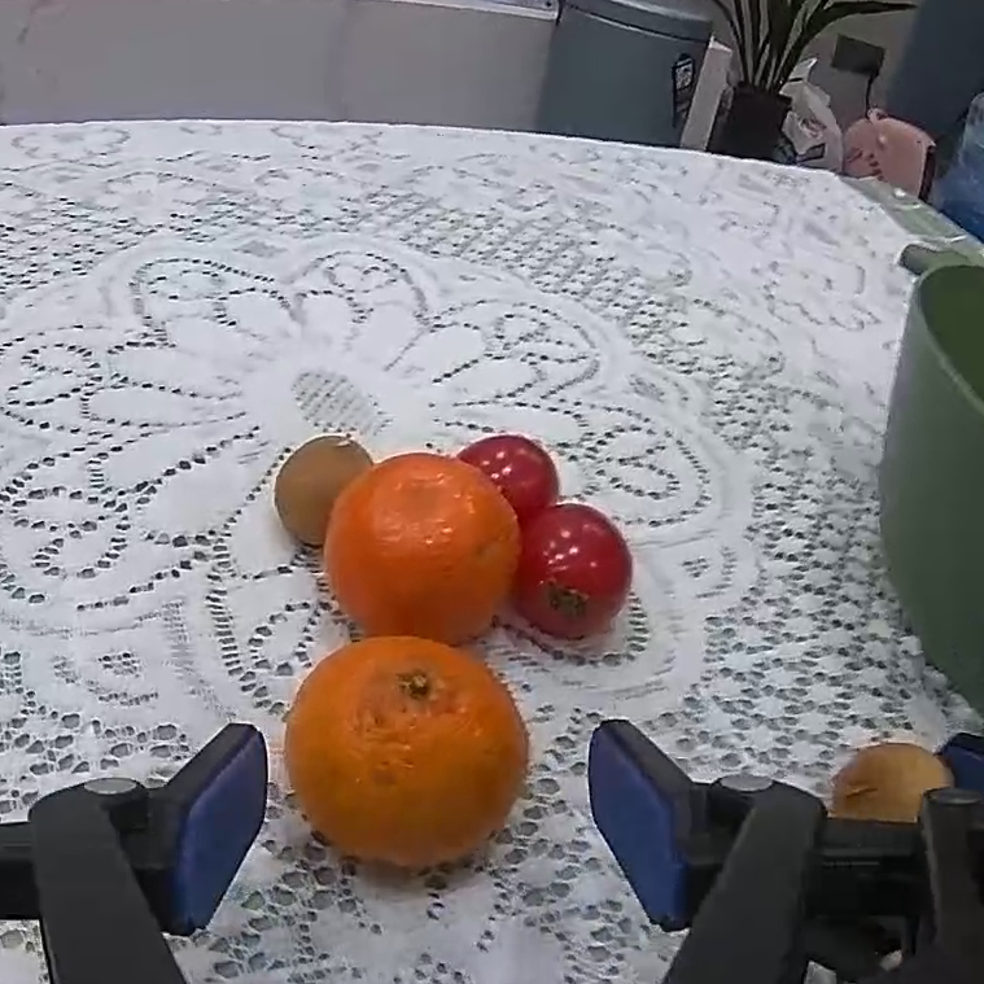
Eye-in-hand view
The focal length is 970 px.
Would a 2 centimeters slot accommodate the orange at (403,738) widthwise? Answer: nope
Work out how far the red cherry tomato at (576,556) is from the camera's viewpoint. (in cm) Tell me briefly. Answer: I'd say 21.9 centimeters.
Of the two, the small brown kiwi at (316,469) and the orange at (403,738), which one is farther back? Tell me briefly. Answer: That's the small brown kiwi.
